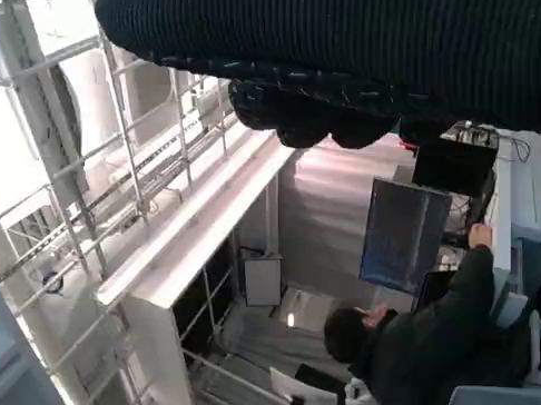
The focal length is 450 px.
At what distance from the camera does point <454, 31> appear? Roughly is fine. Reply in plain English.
That's 6 centimetres.
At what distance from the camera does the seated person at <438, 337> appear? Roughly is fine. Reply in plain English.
That's 120 centimetres.
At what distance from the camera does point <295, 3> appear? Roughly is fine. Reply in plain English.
That's 7 centimetres.
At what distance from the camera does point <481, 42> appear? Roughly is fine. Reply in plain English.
That's 6 centimetres.
